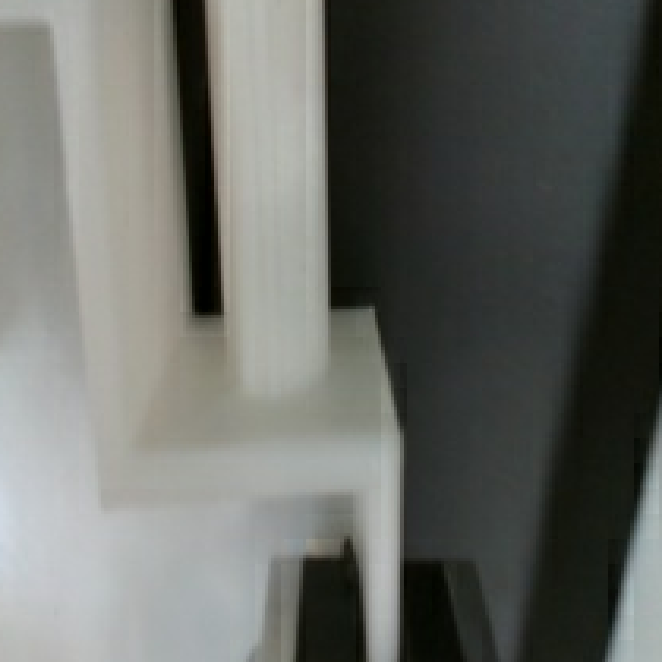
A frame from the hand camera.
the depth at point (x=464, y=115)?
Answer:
98 mm
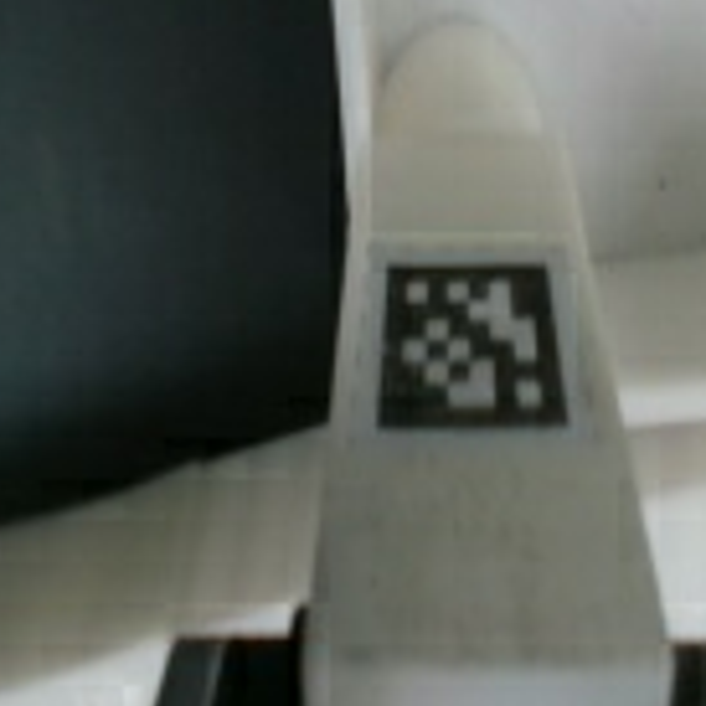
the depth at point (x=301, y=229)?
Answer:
157 mm
